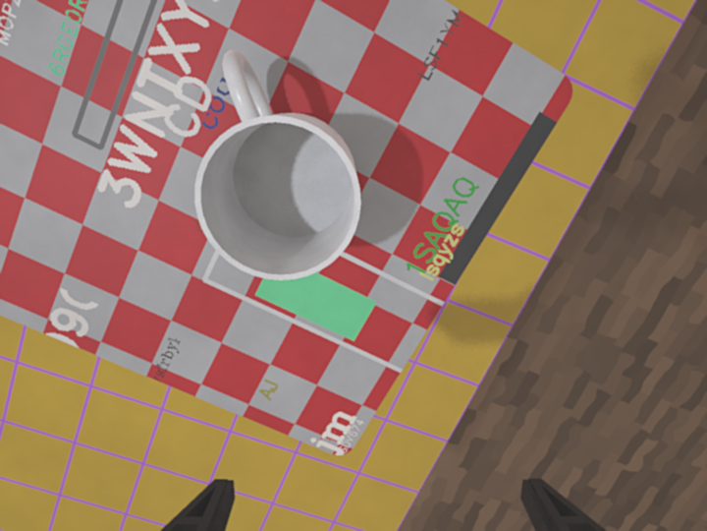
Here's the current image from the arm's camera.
> distance from camera to the mug located at (276, 186)? Use a full sentence.
In this image, the depth of the mug located at (276, 186) is roughly 12.7 in.
> Pick the farther one: point (619, 490) or point (292, 54). Use a full sentence.
Of point (619, 490) and point (292, 54), the more distant from the viewpoint is point (619, 490).
> What's the z-distance of point (293, 46) from the camera? Tell me briefly.
Point (293, 46) appears at a camera distance of 11.8 in.
> How far off is point (398, 42) from whoever took this picture? Use a full sentence.
Seen from the camera, point (398, 42) lies at a depth of 11.9 in.
> Give the depth of point (270, 227) relative to the camera. Tell me briefly.
From the lens, point (270, 227) is about 13.1 in away.
> What's the depth of point (271, 136) in this frame? Tell me briefly.
Along the camera's viewing axis, point (271, 136) is 12.3 in out.
> Is point (24, 228) more distant from the camera than 10 in? Return a boolean.
True
